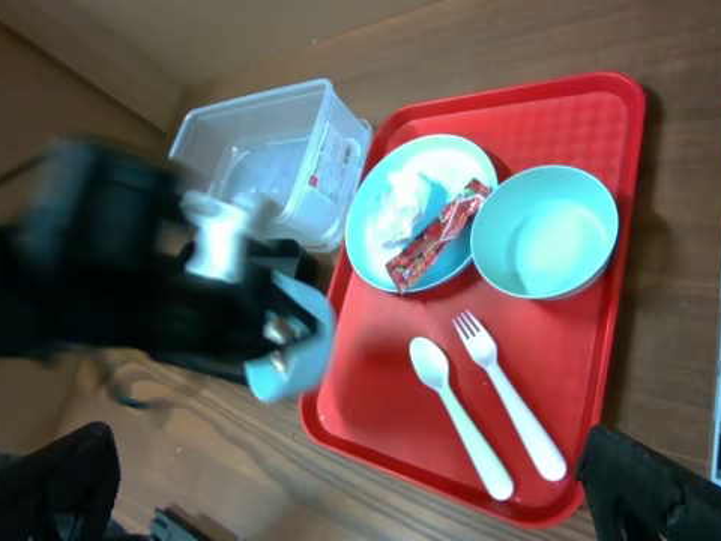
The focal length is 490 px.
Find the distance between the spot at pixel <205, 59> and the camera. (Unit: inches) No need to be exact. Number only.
36
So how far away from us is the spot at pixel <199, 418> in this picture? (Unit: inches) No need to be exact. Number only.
26
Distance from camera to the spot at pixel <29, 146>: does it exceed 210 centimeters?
No.
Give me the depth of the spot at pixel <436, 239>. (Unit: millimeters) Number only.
503
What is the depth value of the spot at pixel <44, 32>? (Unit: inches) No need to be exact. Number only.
34
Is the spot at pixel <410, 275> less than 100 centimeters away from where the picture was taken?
Yes.
